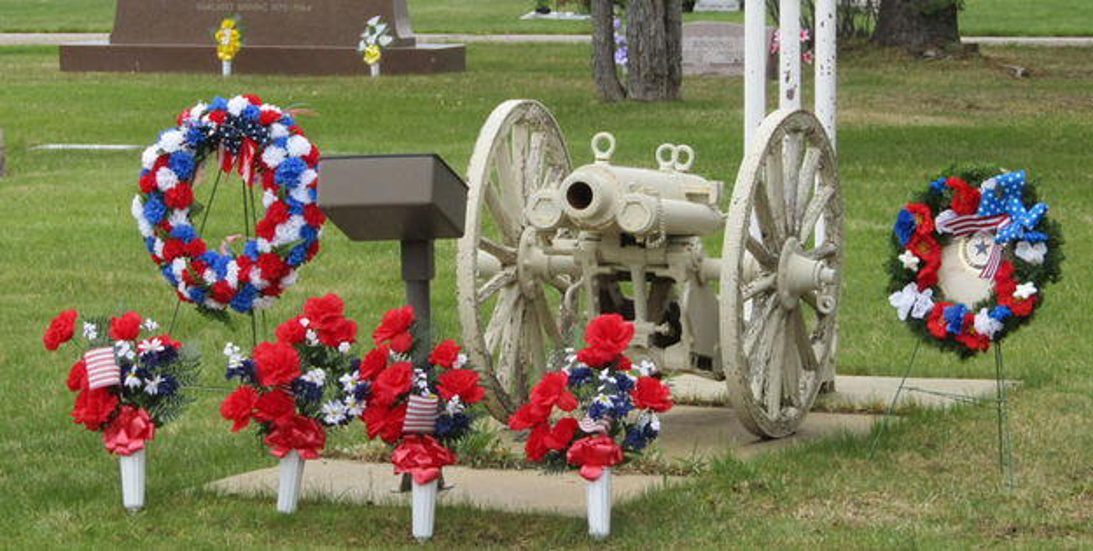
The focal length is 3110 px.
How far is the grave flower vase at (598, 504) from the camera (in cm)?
963.5
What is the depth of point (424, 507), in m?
9.714
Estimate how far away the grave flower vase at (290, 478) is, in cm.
1022.2
